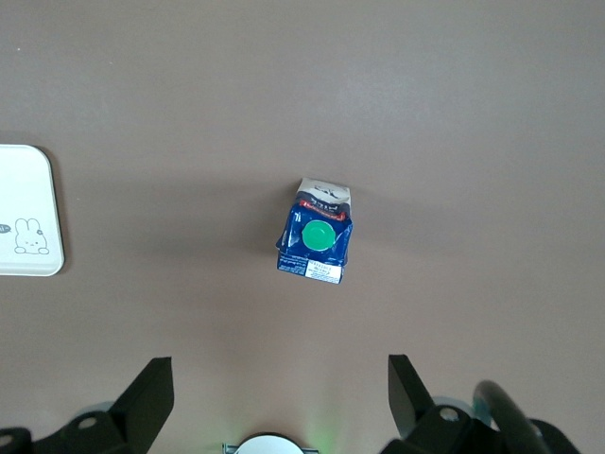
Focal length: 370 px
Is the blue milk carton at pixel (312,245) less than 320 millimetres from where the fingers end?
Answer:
yes
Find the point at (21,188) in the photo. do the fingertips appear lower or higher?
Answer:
lower
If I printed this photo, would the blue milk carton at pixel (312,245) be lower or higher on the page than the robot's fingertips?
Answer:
higher
